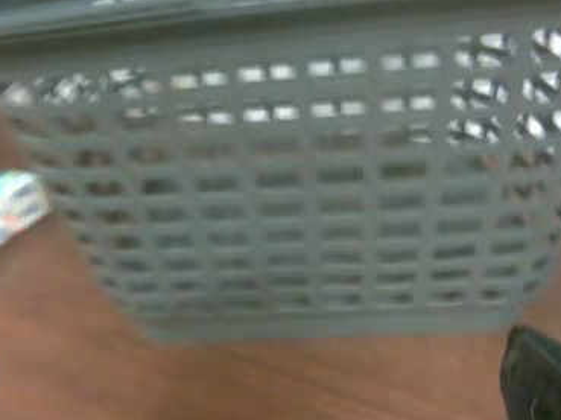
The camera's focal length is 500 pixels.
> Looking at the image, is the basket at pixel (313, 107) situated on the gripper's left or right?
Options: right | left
right
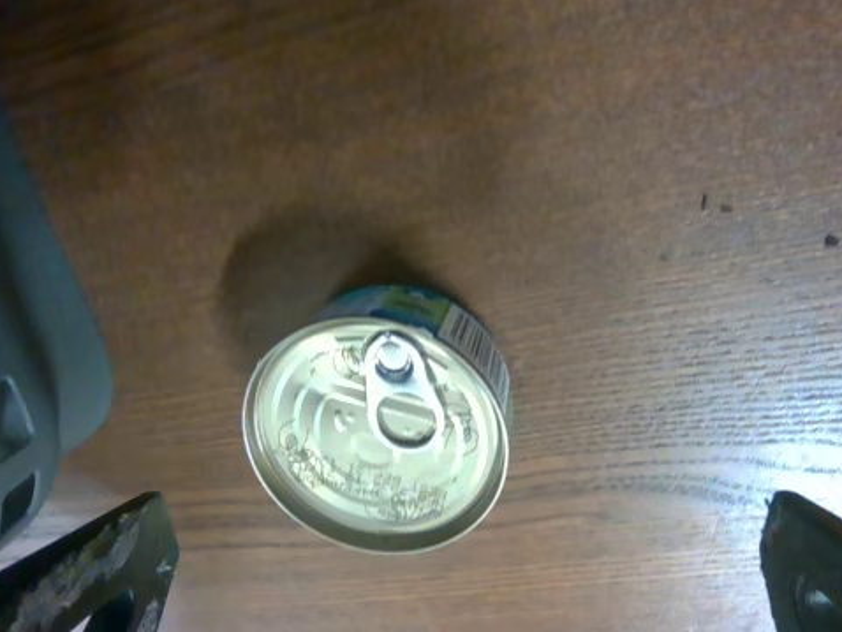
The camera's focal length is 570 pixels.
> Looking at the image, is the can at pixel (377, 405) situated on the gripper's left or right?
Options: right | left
left
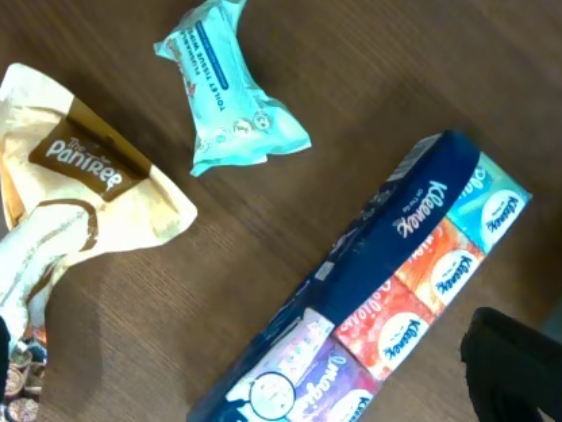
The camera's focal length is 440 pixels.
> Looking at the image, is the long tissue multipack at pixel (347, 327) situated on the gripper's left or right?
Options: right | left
right
